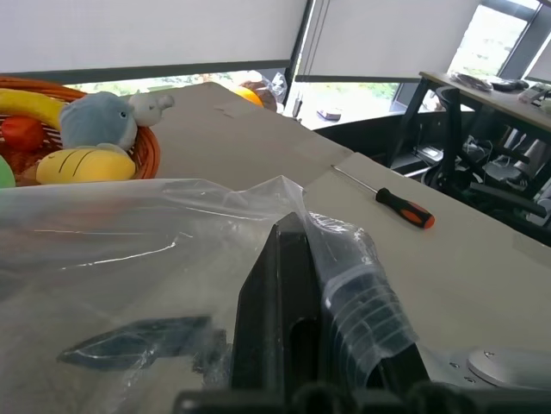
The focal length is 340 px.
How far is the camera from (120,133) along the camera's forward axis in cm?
34.7

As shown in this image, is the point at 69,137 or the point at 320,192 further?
the point at 320,192

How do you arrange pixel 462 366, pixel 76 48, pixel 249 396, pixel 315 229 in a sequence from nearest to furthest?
1. pixel 249 396
2. pixel 315 229
3. pixel 462 366
4. pixel 76 48

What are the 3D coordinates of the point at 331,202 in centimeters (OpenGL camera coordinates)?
(7.9, 0.7, -48.1)

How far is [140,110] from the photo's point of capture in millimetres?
362

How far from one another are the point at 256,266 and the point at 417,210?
1.474ft

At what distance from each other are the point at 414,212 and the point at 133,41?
2.410 ft

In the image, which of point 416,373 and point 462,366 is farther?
point 462,366

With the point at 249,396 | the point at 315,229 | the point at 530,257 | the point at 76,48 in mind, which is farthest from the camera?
the point at 76,48

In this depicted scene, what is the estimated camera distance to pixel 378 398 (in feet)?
0.167

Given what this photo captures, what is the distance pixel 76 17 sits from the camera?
66.7 centimetres

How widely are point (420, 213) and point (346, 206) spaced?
0.338ft

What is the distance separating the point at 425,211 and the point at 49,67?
74.8 centimetres

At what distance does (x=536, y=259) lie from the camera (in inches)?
19.02

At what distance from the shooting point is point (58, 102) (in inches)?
15.04

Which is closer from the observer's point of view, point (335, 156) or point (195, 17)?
point (335, 156)

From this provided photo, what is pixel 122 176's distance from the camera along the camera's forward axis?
0.306 meters

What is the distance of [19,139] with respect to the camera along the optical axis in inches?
14.25

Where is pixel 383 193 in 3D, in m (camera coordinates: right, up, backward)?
(0.163, 0.021, -0.509)

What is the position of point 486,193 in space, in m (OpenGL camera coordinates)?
(0.620, 0.040, -0.984)

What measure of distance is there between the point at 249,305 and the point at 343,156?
577 mm

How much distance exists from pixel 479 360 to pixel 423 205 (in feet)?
0.992

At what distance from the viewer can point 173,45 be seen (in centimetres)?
89.5
